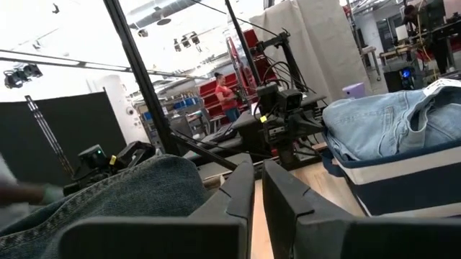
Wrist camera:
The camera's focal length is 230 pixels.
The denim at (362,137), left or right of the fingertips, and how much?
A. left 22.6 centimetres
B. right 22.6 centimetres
B
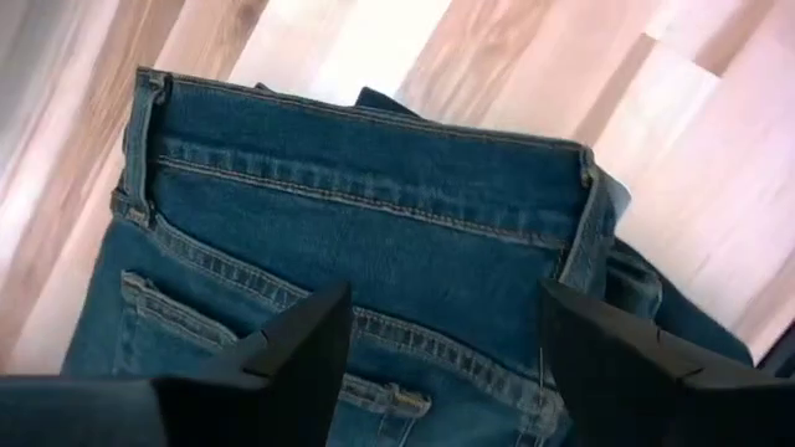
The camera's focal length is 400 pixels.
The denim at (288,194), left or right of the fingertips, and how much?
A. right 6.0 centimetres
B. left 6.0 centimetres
B
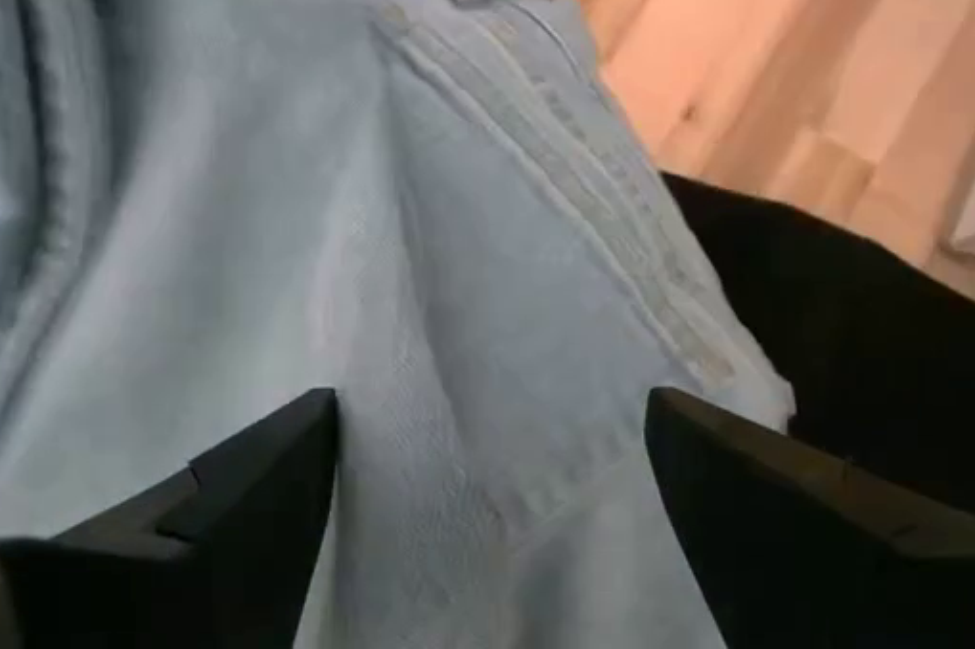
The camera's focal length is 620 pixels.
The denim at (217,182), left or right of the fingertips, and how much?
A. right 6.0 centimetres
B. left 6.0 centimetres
B
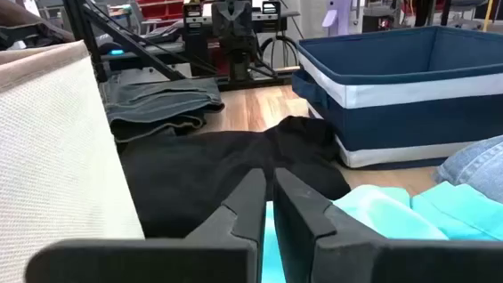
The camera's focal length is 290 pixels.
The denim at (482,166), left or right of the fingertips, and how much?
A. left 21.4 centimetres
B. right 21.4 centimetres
B
